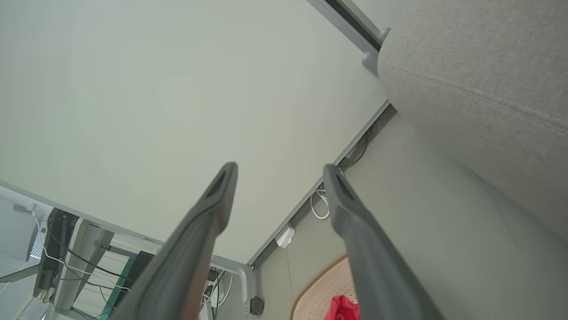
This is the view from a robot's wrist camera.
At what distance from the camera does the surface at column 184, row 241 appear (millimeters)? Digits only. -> 64
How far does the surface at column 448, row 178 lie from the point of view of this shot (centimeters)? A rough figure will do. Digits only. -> 51
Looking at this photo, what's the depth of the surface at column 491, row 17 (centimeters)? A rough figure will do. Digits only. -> 19
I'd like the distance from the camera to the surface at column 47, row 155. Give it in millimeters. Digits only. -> 630
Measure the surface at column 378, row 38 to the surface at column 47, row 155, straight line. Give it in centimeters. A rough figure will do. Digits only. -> 105
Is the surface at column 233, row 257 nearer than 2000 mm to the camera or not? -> yes
